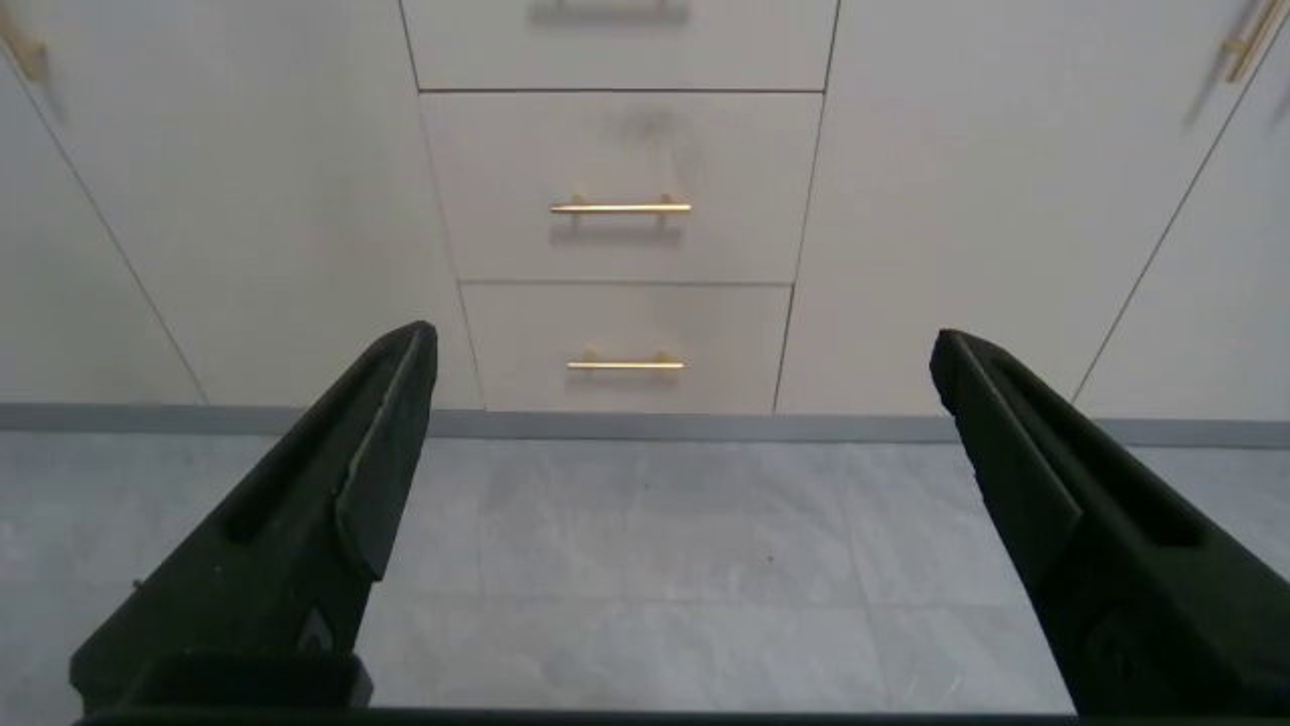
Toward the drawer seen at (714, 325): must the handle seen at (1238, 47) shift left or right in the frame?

left

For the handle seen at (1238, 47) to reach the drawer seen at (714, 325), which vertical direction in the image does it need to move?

down

